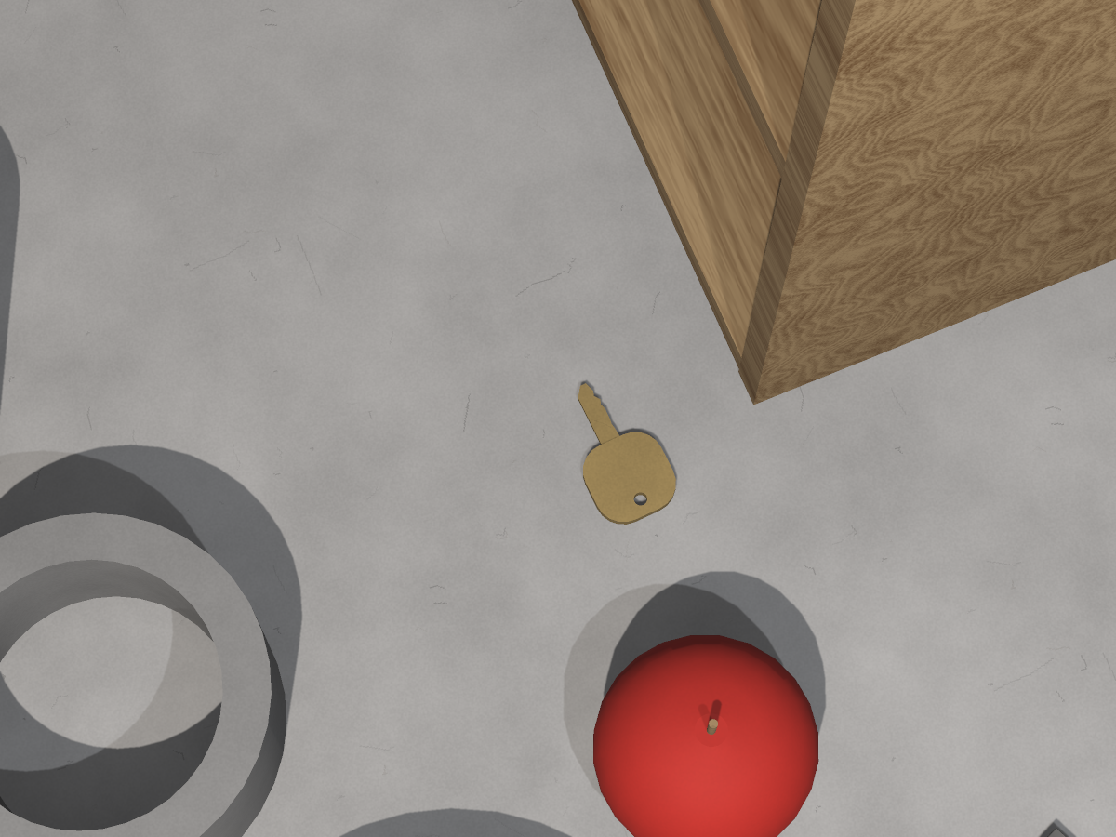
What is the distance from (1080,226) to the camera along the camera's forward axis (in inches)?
32.15

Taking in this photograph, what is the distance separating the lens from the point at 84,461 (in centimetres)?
85.2

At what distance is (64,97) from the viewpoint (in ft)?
2.90

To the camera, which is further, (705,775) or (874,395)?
(874,395)

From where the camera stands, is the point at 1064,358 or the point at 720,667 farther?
the point at 1064,358

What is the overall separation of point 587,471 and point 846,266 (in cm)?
12.8

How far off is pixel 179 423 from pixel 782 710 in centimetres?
20.7

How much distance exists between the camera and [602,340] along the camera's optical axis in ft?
2.83

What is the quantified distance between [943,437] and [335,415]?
184mm

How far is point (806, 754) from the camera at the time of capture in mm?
783

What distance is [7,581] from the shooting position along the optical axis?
793 millimetres

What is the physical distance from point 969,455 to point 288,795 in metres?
0.23

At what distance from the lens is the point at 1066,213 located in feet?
2.62

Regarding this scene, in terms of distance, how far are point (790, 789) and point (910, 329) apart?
15.2 centimetres

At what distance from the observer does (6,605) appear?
0.80m

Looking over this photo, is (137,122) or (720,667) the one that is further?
(137,122)

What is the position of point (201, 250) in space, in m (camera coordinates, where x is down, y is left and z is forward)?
(-0.052, 0.110, 0.871)

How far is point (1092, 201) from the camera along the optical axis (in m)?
0.80

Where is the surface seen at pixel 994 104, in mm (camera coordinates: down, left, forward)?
(-75, -104, 677)

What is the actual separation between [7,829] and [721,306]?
0.26 metres

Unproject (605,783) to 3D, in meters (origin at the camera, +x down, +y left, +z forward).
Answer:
(0.101, -0.013, 0.788)
